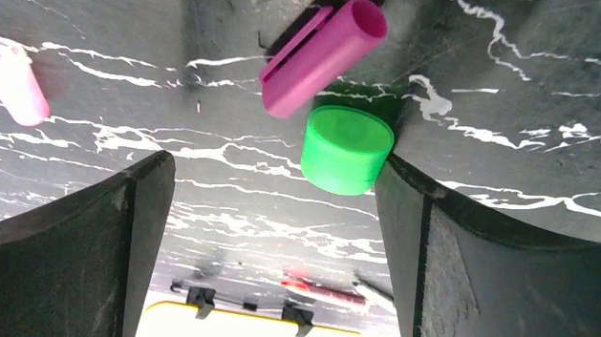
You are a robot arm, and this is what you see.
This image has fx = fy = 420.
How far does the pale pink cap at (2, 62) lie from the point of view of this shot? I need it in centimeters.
about 12.5 centimeters
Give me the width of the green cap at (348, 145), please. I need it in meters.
about 0.025 meters
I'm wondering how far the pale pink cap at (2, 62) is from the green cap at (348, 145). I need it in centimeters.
about 10.8 centimeters
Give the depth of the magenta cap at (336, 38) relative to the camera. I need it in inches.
about 3.4 inches
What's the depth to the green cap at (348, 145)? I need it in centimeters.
about 12.0 centimeters
